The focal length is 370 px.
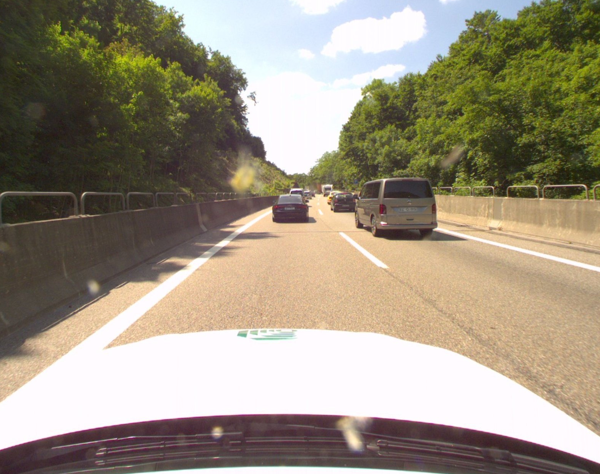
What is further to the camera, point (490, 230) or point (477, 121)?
point (477, 121)

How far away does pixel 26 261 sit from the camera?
4396 mm

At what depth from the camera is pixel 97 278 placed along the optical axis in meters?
5.98

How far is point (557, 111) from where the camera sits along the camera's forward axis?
26.6 m

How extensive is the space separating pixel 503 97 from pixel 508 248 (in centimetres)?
1811

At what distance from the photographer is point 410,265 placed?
7804mm

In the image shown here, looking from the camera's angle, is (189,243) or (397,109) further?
(397,109)

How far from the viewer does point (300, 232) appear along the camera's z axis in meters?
14.0

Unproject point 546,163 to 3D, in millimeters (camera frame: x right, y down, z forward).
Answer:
(12947, -3987, 20848)

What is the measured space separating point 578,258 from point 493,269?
263cm

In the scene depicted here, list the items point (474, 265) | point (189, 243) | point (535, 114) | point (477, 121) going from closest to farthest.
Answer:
point (474, 265)
point (189, 243)
point (535, 114)
point (477, 121)

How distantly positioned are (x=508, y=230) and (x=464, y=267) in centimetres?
714

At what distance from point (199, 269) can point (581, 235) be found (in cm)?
997

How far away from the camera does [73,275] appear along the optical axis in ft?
17.7

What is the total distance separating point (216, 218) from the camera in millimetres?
17113

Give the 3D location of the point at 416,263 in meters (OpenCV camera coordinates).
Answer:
(2.37, 0.50, 8.14)

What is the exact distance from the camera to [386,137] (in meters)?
50.5

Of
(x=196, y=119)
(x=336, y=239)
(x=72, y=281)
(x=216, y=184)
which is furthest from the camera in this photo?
(x=216, y=184)

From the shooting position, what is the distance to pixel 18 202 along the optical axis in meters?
19.2

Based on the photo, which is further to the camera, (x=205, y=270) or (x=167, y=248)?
(x=167, y=248)

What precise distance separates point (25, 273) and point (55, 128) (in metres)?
26.8

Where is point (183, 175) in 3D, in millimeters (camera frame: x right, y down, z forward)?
(-19804, -10117, 59865)

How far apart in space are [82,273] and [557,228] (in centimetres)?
1235
